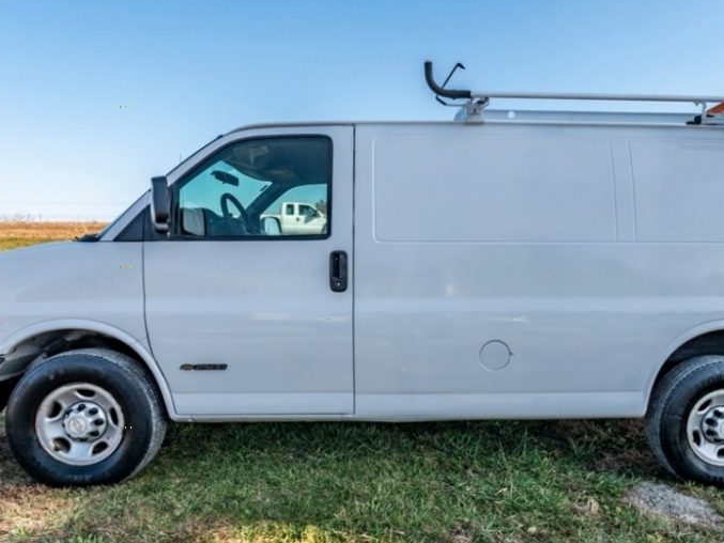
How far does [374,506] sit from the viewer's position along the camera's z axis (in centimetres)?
297

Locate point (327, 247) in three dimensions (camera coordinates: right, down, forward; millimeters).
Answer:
(-193, -143, 3231)

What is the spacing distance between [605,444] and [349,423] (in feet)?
6.31

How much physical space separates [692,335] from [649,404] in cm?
51

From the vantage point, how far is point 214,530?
9.42 ft

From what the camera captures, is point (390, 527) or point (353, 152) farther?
point (353, 152)

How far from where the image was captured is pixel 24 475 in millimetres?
3650

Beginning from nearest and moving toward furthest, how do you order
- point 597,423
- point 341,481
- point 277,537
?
1. point 277,537
2. point 341,481
3. point 597,423

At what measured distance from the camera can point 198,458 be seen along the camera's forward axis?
3.74 m

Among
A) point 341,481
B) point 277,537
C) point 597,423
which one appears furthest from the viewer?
point 597,423

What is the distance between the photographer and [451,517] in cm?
286

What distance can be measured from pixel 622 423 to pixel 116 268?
3848 millimetres

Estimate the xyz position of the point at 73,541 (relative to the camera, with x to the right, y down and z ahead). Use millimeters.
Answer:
(-1420, 1343, 2828)

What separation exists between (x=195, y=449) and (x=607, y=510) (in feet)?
8.92

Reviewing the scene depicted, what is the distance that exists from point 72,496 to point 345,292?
197 centimetres

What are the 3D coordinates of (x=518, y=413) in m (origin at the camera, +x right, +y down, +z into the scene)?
(0.96, 0.87, 3.21)

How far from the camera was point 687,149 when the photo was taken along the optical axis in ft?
10.4

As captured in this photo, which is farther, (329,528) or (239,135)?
(239,135)

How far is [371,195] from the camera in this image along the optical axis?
325 cm

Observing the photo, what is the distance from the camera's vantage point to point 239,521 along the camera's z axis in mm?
2938

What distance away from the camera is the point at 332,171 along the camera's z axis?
131 inches

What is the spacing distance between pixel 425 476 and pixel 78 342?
241 centimetres

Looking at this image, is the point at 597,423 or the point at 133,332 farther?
the point at 597,423
